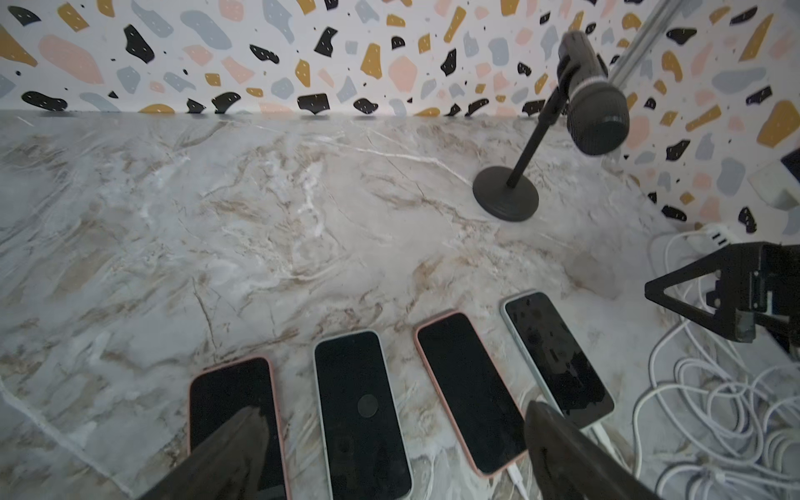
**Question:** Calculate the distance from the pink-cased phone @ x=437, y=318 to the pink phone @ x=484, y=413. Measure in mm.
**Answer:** Approximately 103 millimeters

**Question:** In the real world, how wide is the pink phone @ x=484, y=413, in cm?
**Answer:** Approximately 7.1 centimeters

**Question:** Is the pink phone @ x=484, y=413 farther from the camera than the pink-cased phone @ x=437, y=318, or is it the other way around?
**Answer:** The pink-cased phone

